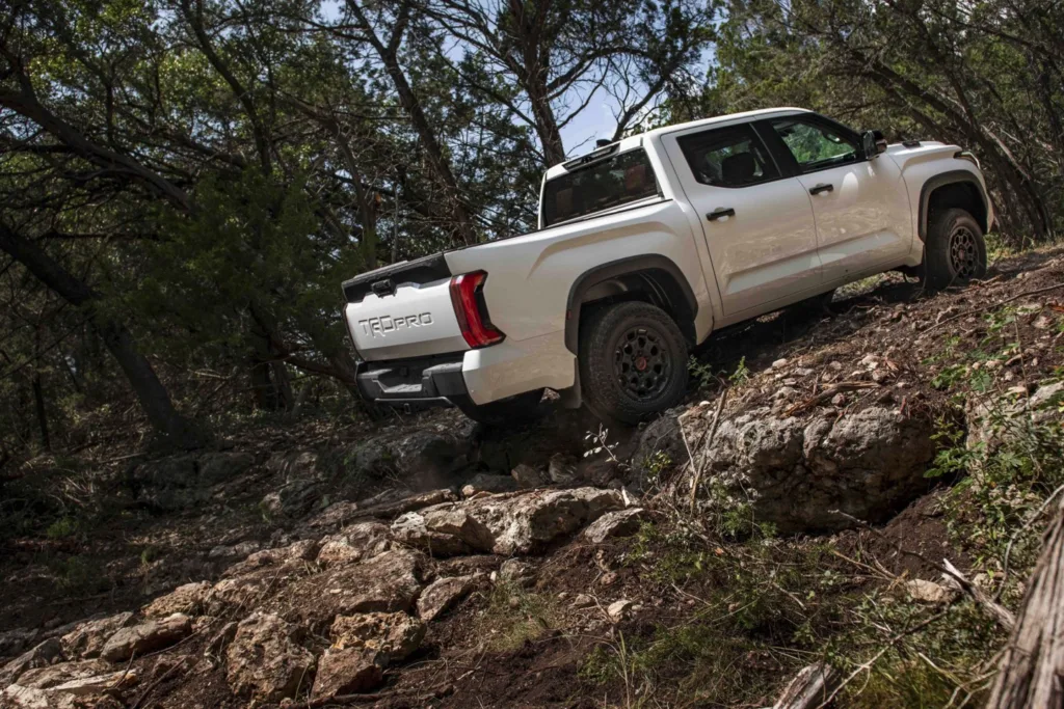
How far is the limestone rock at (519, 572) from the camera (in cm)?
471.9
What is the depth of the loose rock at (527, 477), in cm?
617.2
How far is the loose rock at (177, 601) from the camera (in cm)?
523.8
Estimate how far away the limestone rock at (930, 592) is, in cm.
352.1
